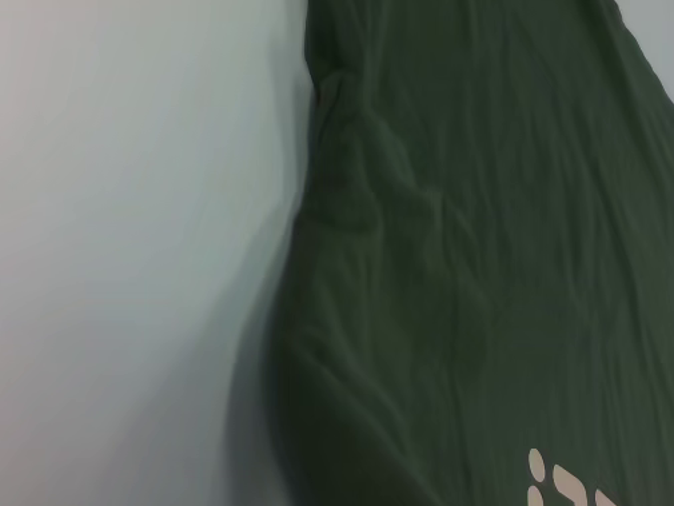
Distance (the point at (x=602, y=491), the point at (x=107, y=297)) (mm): 277
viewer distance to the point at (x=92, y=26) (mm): 207
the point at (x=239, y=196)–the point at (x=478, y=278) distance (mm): 134
